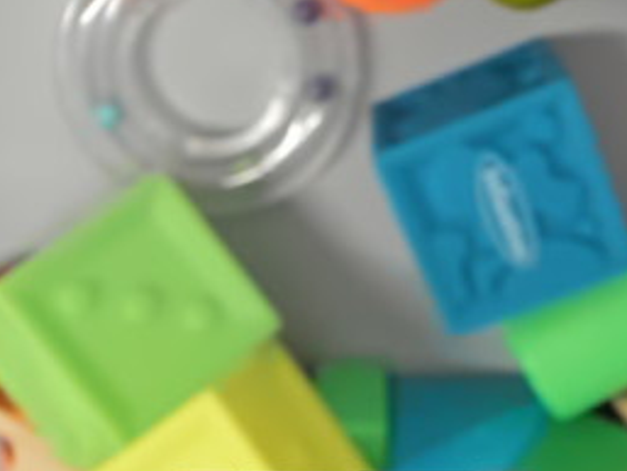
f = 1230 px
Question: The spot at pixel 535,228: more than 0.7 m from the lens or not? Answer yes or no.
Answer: No

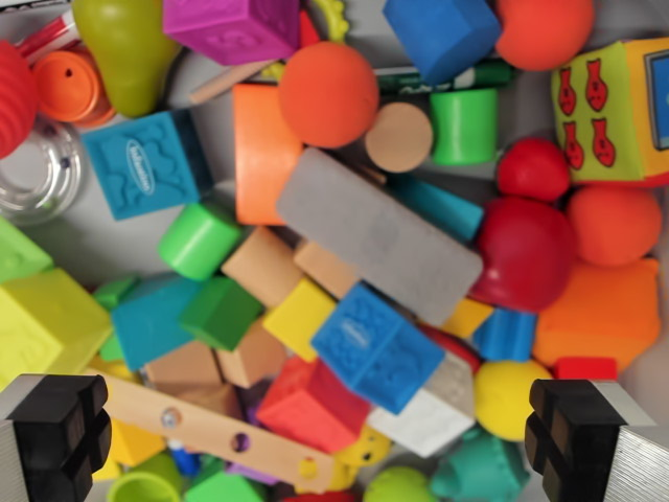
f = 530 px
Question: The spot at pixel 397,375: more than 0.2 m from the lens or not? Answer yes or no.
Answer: Yes

